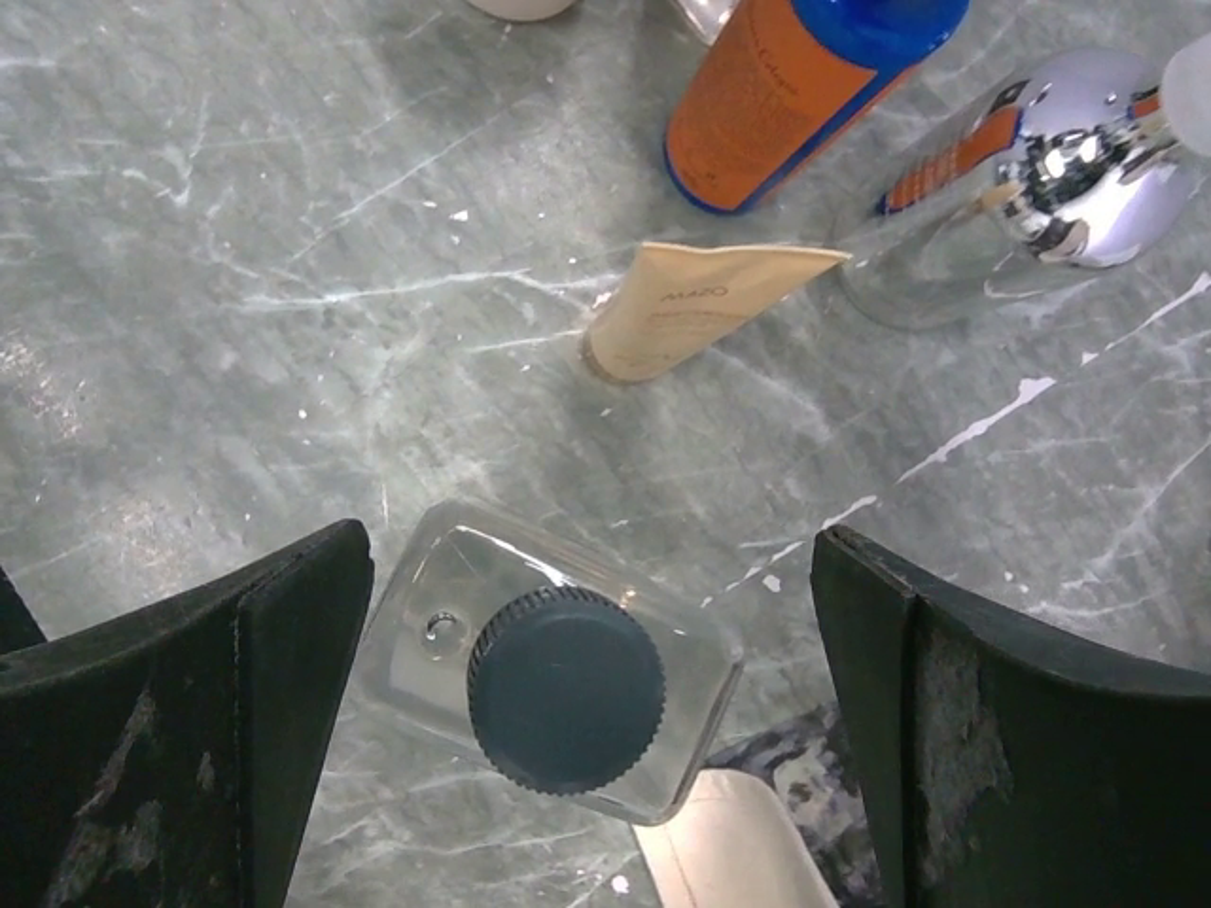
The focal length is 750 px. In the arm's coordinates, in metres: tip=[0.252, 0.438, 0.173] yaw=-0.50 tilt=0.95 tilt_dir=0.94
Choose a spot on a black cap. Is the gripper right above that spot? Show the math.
Black cap: at (564, 691)
Where the gripper would land: (536, 510)
Offset right in the image ~ -0.011 m (as if seen from straight overhead; perspective puts the point's pixel right of the landing spot)
Offset up in the image ~ -0.025 m
Image right, in the arm's axes = (cos(yaw), sin(yaw)) = (cos(-0.50), sin(-0.50)) = (0.878, -0.479)
Image up, in the arm's axes = (-sin(yaw), cos(yaw)) = (0.479, 0.878)
Move = offset right * image right + offset up * image up = -0.011 * (0.878, -0.479) + (-0.025) * (0.479, 0.878) = (-0.022, -0.017) m
Target = tip + move = (0.252, 0.438) + (-0.022, -0.017) = (0.230, 0.421) m
Length of the move = sqrt((-0.022)**2 + (-0.017)**2) = 0.028 m
Lined up (within 0.02 m)? 0.028 >= 0.02, so no
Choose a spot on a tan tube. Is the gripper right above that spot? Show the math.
Tan tube: at (701, 313)
Where the gripper would land: (536, 510)
Offset right in the image ~ 0.037 m
Offset up in the image ~ 0.060 m
Image right, in the arm's axes = (cos(yaw), sin(yaw)) = (cos(-0.50), sin(-0.50)) = (0.878, -0.479)
Image up, in the arm's axes = (-sin(yaw), cos(yaw)) = (0.479, 0.878)
Move = offset right * image right + offset up * image up = 0.037 * (0.878, -0.479) + 0.060 * (0.479, 0.878) = (0.061, 0.035) m
Target = tip + move = (0.252, 0.438) + (0.061, 0.035) = (0.313, 0.473) m
Length of the move = sqrt(0.061**2 + 0.035**2) = 0.070 m
Lined up (within 0.02 m)? 0.070 >= 0.02, so no
